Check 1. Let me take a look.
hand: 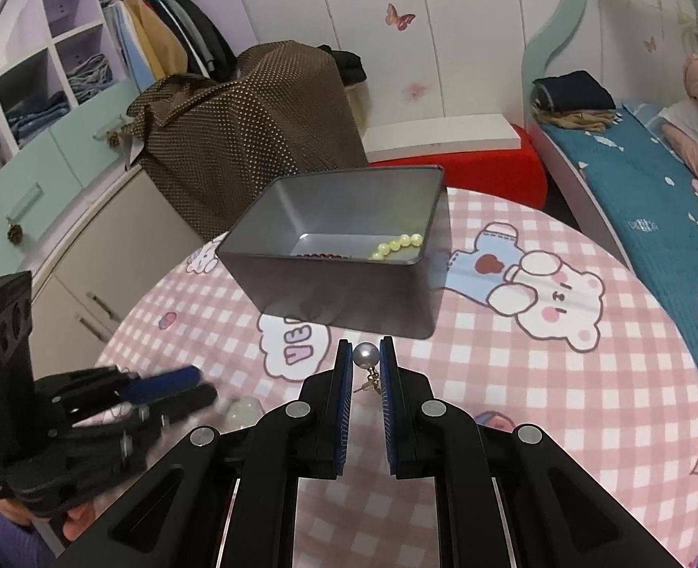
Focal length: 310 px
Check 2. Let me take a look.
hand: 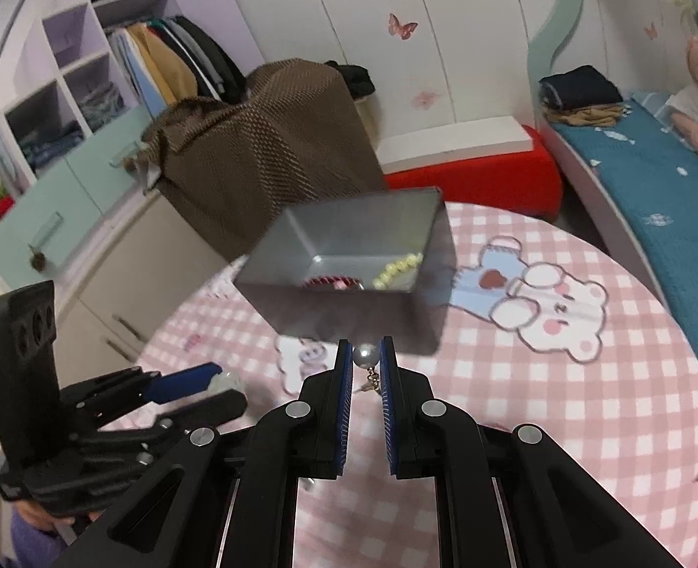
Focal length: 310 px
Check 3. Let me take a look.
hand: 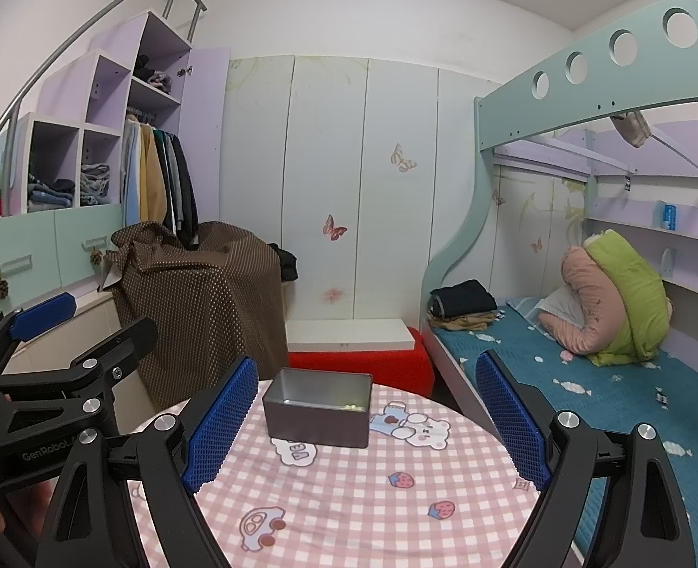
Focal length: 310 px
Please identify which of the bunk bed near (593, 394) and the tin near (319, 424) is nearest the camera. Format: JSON {"result": "tin"}
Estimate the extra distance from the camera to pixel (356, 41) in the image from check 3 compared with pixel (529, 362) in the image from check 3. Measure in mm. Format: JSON {"result_mm": 244}
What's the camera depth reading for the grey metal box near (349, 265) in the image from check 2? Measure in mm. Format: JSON {"result_mm": 288}
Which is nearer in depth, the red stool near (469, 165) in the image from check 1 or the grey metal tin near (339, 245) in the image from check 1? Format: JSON {"result": "grey metal tin"}
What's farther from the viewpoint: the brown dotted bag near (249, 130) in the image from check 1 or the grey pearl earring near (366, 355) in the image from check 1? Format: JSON {"result": "brown dotted bag"}
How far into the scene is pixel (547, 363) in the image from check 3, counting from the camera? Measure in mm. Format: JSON {"result_mm": 1081}
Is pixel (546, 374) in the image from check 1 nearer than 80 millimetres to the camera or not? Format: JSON {"result": false}
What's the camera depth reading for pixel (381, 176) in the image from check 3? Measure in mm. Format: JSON {"result_mm": 1552}
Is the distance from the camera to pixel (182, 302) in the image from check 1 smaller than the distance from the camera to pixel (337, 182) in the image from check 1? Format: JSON {"result": false}
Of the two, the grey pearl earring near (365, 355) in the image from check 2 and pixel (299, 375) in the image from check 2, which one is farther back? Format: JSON {"result": "pixel (299, 375) in the image from check 2"}
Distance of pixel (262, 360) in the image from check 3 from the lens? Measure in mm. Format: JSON {"result_mm": 1062}
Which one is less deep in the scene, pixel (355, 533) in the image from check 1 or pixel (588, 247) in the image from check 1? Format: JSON {"result": "pixel (355, 533) in the image from check 1"}
